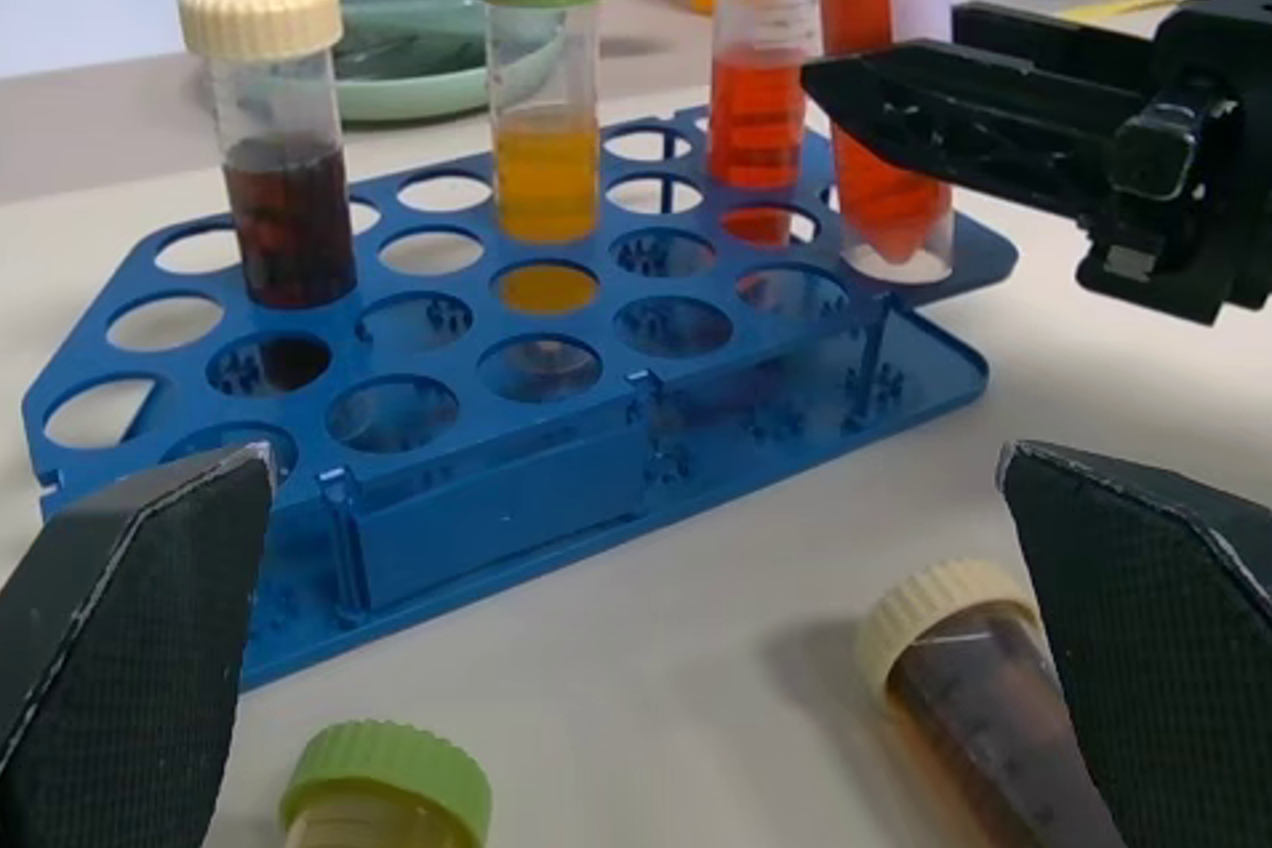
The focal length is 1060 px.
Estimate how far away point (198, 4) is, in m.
0.21
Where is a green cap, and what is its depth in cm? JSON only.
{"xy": [356, 756], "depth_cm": 16.5}
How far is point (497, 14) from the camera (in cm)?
24.9
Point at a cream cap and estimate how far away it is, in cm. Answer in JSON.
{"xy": [278, 9], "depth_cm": 21.5}
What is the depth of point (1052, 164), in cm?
21.2
